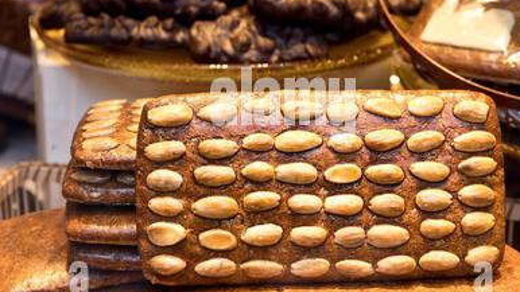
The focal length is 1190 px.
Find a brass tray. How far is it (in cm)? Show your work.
Position in the image: (206, 73)
Edge pixels: (45, 43), (379, 59)
Size in pixels = √((379 - 45)² + (59 - 43)²) = 334 px
Actual size ≈ 23.6 cm
Depth = focal length × actual size / size in pixels = 1190 × 23.6 / 334 = 84.1 cm
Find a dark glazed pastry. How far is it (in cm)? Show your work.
Position in the image: (255, 41)
Edge pixels: (190, 38), (341, 39)
Size in pixels = √((341 - 190)² + (39 - 38)²) = 151 px
Actual size ≈ 10.5 cm
Depth = focal length × actual size / size in pixels = 1190 × 10.5 / 151 = 82.7 cm
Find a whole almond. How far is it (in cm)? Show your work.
Position in the image: (216, 207)
Edge pixels: (191, 207), (237, 207)
Size in pixels = 237 - 191 = 46 px
Actual size ≈ 2.3 cm
Depth = focal length × actual size / size in pixels = 1190 × 2.3 / 46 = 59.5 cm
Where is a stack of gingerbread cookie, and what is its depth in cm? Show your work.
Position in the image: (104, 187)
Edge pixels: (100, 268), (108, 101)
Size in pixels = √((108 - 100)² + (268 - 101)²) = 167 px
Actual size ≈ 8.9 cm
Depth = focal length × actual size / size in pixels = 1190 × 8.9 / 167 = 63.4 cm
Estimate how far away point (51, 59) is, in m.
0.90
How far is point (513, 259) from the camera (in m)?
0.63
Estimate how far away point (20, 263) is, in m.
0.64
